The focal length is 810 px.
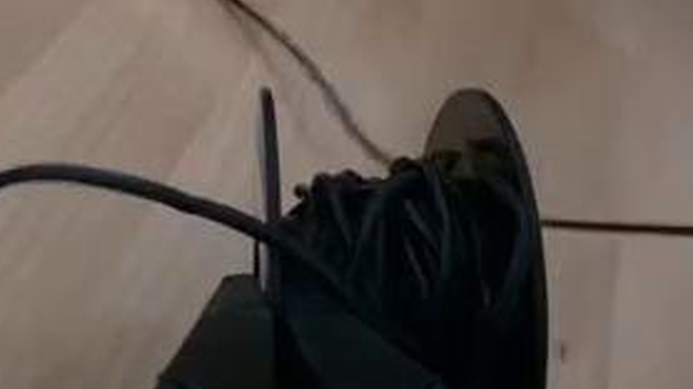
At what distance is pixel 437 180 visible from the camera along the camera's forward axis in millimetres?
131

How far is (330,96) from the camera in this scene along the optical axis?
0.242m

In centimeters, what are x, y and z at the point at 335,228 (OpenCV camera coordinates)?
(-0.2, 0.5, 12.4)

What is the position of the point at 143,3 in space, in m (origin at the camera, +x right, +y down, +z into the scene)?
(-0.058, -0.054, 0.221)

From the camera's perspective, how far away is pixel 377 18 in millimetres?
275

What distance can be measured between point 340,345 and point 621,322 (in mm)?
190

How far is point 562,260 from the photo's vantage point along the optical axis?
0.256 metres

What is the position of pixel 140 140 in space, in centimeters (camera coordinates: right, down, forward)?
(-5.2, -1.3, 19.6)

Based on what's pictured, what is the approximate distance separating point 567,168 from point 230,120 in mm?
124

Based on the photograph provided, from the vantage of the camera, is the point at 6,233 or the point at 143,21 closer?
the point at 6,233

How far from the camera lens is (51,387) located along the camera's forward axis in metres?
0.152

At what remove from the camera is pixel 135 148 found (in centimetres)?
19.4

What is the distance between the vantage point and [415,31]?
11.14 inches

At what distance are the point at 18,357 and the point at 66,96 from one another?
69 millimetres

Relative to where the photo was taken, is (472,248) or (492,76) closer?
(472,248)

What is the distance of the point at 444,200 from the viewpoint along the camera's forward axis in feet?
0.422

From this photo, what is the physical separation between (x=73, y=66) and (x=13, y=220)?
4.9 cm

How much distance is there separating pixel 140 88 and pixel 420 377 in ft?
0.483

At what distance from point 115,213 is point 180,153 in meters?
0.027

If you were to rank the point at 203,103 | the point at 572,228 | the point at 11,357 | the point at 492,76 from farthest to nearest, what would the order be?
the point at 492,76 → the point at 572,228 → the point at 203,103 → the point at 11,357

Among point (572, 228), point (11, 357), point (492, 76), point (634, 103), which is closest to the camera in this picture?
point (11, 357)

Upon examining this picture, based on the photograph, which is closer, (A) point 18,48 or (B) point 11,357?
(B) point 11,357

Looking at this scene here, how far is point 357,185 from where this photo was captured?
0.425 ft
